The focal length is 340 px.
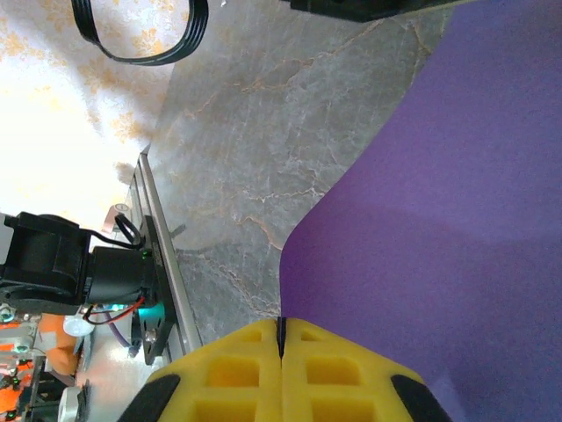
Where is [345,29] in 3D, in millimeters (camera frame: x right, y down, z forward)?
(32, -94, 180)

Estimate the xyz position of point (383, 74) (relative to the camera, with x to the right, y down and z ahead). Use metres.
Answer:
(0.044, -0.059, 0.151)

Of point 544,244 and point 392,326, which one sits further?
point 392,326

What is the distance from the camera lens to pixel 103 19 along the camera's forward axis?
1.694 feet

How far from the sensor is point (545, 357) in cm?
8.4

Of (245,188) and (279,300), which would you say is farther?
(245,188)

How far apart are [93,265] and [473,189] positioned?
0.36 m

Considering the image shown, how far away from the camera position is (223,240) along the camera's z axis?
26.0 centimetres

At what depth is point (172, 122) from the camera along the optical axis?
18.40 inches

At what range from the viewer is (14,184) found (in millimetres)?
577

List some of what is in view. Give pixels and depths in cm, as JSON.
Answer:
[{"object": "rail", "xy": [172, 264], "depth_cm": 35.2}, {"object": "sheet", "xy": [439, 176], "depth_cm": 11.7}]

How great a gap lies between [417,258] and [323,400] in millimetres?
73

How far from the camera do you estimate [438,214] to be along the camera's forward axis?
114 millimetres

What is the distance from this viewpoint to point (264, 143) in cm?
23.2

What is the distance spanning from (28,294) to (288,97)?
28.7 cm

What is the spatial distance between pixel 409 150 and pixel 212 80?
279 millimetres

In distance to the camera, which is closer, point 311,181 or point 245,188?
point 311,181

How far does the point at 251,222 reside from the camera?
0.748 ft
